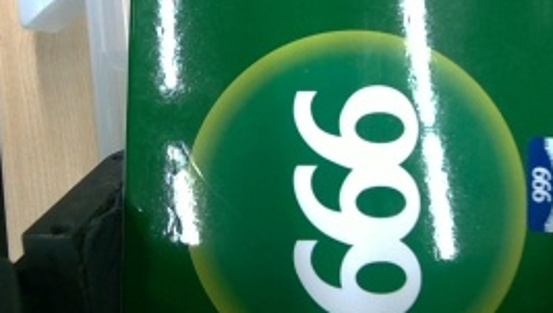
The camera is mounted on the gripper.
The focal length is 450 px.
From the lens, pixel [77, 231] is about 2.6 inches away.
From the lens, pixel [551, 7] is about 2.7 inches away.
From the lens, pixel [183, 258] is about 2.9 inches away.
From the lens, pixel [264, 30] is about 2.8 inches away.
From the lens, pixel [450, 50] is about 2.8 inches away.
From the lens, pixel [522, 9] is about 2.7 inches away.
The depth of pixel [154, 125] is 2.9 inches.
